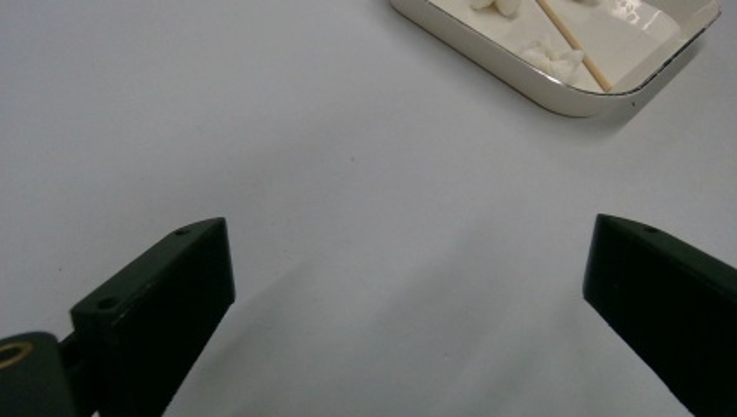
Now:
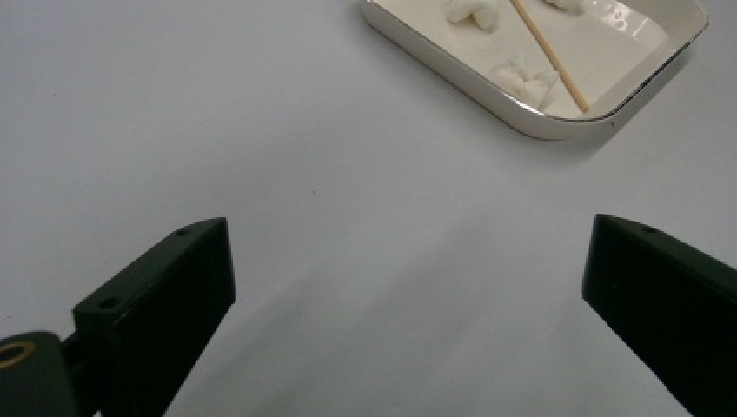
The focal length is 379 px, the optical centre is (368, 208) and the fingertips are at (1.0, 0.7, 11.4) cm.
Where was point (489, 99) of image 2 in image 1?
[517, 77]
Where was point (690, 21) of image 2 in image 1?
[702, 12]
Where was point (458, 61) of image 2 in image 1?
[487, 39]
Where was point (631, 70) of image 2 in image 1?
[646, 57]
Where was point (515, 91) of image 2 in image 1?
[542, 68]
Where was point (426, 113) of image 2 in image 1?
[456, 91]
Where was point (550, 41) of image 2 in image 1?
[569, 28]
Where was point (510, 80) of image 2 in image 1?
[537, 59]
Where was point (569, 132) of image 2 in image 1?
[594, 110]
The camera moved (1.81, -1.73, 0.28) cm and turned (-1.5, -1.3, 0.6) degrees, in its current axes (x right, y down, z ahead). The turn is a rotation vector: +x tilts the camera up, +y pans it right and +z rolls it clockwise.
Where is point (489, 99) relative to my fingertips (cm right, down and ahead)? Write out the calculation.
Same point in image 1: (517, 77)
Lens distortion: small
Corrected for the turn = (517, 77) rotated by (1.5, 1.3, -0.6) degrees = (527, 63)
Disparity in x = 527 - 489 = 38 px
Pixels from centre = 527 - 368 = 159 px
Depth = (focal length × move right - pixels from centre × move ahead) / disparity = (379 × 1.81 - 159 × 0.28) / 38 = (685.99 - 44.52) / 38 = 641.47 / 38 = 16.9 cm
Right of the camera = (x - centre x) × depth / focal length = (489 - 368) × 16.9 / 379 = 5.4 cm
Down from the camera = (y - centre y) × depth / focal length = (99 - 208) × 16.9 / 379 = -4.9 cm
From the fingertips = (right, down, depth) - fingertips = (5.4, -4.9, 16.9) - (1.0, 0.7, 11.4) = (4.4, -5.6, 5.5) cm
Between the fingers? no
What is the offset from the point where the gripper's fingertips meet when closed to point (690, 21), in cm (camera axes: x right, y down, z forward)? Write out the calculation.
Same point in image 1: (702, 12)
Lens distortion: small
Corrected for the turn = (702, 12) rotated by (1.5, 1.3, -0.6) degrees = (720, -9)
Disparity in x = 720 - 690 = 30 px
Pixels from centre = 720 - 368 = 352 px
Depth = (focal length × move right - pixels from centre × move ahead) / disparity = (379 × 1.81 - 352 × 0.28) / 30 = (685.99 - 98.56) / 30 = 587.43 / 30 = 19.6 cm
Right of the camera ≈ 16.8 cm
Down from the camera ≈ -9.8 cm
From the fingertips = (right, down, depth) - fingertips = (16.8, -9.8, 19.6) - (1.0, 0.7, 11.4) = (15.8, -10.5, 8.2) cm
Between the fingers? no
